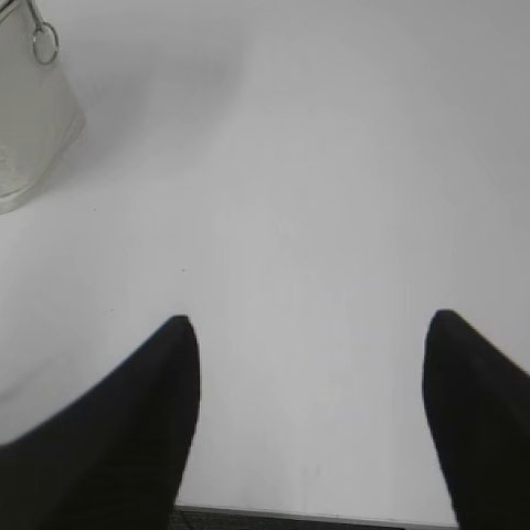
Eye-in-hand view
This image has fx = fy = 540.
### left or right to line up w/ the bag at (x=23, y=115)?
Looks like left.

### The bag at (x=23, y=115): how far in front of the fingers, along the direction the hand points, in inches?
Approximately 10.7 inches.

